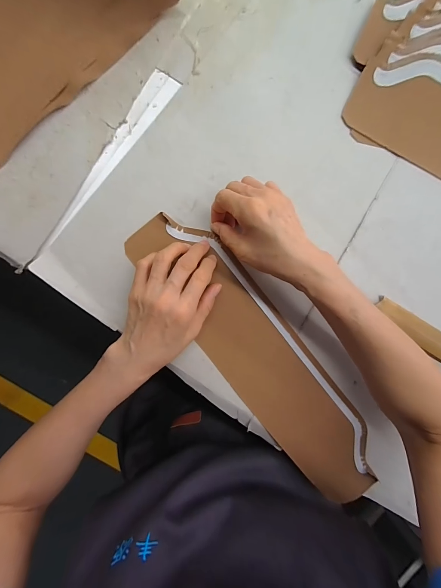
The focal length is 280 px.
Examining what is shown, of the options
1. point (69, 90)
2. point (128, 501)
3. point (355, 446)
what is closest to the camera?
point (128, 501)

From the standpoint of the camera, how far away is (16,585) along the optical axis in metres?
0.249

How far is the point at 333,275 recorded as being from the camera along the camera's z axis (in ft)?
0.841

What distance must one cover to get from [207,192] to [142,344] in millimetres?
186

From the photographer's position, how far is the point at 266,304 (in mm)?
327

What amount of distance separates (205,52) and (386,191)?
267 mm

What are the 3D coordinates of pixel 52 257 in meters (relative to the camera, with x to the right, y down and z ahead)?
(-0.186, -0.041, 0.306)

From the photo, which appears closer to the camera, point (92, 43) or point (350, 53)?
point (92, 43)

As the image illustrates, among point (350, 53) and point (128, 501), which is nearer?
point (128, 501)

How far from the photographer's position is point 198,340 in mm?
324

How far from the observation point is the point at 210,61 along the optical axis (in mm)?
316

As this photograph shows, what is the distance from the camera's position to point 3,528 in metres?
0.274

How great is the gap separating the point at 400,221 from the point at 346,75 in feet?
0.611

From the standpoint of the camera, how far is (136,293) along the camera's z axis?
0.283 meters

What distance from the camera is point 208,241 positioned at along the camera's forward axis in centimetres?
32.3

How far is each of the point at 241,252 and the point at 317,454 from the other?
0.855 ft

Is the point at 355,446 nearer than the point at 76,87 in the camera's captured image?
No

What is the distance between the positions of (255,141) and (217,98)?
0.065m

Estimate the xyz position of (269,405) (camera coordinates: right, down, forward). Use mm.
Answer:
(59, 135, 335)

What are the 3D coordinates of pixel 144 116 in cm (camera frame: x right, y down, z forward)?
(-8.6, -20.2, 31.4)

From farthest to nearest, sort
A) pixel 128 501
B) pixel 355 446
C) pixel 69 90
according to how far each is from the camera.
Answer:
1. pixel 355 446
2. pixel 69 90
3. pixel 128 501

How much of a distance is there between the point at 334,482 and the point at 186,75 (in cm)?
50.8

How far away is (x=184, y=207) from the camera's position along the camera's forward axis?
1.052ft
